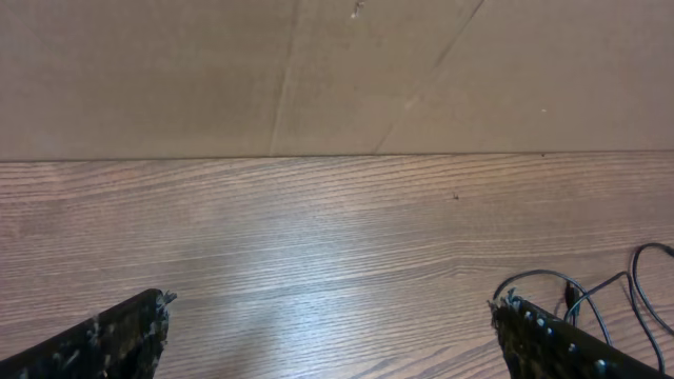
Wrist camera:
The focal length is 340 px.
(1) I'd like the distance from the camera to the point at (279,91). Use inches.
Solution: 12.9 inches
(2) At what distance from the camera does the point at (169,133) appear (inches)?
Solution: 14.2 inches
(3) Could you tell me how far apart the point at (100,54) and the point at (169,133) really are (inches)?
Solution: 4.5 inches
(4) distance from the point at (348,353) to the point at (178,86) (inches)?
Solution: 12.6 inches
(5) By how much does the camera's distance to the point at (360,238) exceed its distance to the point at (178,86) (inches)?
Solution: 5.1 inches
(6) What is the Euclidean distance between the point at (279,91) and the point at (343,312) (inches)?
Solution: 9.9 inches
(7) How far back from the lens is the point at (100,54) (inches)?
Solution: 10.1 inches
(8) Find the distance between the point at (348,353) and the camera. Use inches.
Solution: 14.8 inches
